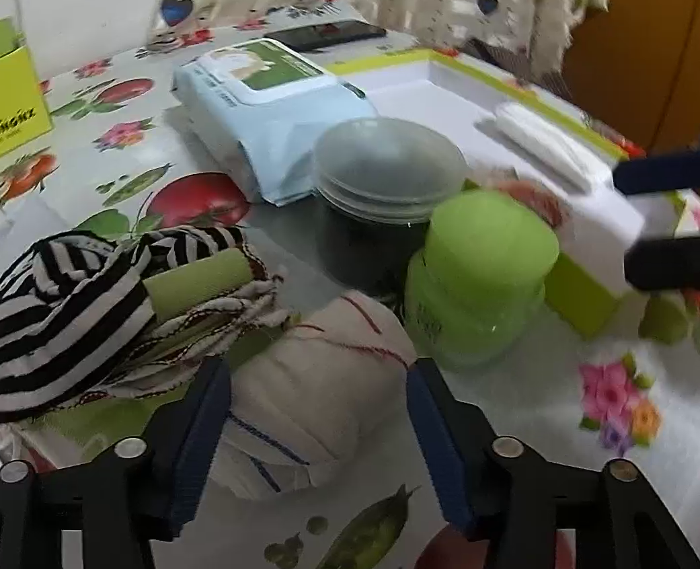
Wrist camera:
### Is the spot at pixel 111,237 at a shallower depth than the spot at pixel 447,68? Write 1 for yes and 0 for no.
1

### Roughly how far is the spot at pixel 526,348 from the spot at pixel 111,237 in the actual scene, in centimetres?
My estimate is 23.8 cm.

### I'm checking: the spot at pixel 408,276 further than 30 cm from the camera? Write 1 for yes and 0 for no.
0

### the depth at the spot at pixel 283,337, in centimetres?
Around 13.6 cm.

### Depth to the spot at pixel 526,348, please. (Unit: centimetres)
The camera is 18.6 cm from the spot at pixel 526,348.

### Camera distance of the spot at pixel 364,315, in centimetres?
Maybe 14.0 cm.

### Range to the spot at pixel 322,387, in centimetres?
The depth is 12.3 cm.

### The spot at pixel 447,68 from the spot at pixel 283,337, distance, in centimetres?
Close to 34.0 cm.

